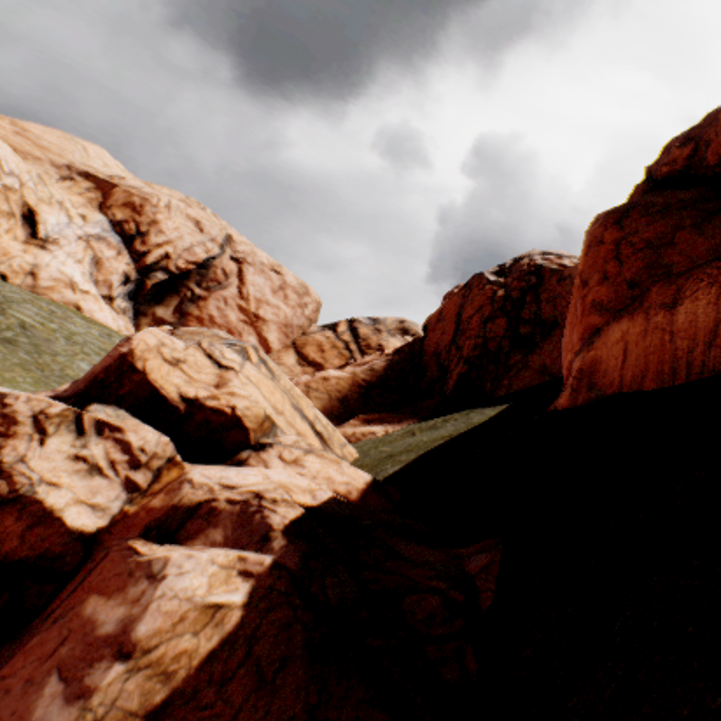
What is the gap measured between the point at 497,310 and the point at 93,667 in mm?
30225

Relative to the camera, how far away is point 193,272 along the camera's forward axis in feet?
201

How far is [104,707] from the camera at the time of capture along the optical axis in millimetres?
7680

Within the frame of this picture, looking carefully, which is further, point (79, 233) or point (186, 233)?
point (186, 233)

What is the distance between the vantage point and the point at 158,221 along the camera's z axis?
5611 cm

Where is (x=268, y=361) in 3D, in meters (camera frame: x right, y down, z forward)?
(-3.51, -0.11, 22.42)

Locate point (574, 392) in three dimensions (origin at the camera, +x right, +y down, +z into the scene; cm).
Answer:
(597, 83, 1535)

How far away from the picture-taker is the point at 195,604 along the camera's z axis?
864 centimetres

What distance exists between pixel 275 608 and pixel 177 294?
182 ft

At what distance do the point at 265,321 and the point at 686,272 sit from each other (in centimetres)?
5577

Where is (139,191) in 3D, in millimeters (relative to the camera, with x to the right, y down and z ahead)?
(-22146, -17286, 56535)

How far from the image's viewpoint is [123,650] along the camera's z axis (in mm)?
8158

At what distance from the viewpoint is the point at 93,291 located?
4970cm

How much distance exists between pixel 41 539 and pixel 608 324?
13.9 metres

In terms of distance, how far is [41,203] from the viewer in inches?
1866

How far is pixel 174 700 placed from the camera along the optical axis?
7.78 meters

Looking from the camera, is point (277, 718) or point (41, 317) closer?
point (277, 718)

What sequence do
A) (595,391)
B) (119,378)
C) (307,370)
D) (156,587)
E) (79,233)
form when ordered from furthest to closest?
1. (307,370)
2. (79,233)
3. (119,378)
4. (595,391)
5. (156,587)

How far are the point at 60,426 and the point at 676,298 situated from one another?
15.2 m

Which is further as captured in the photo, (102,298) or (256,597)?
(102,298)

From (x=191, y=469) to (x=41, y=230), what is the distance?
43.0 metres

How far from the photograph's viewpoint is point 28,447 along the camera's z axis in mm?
13766

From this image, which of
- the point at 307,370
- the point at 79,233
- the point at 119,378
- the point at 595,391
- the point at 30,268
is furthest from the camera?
the point at 307,370
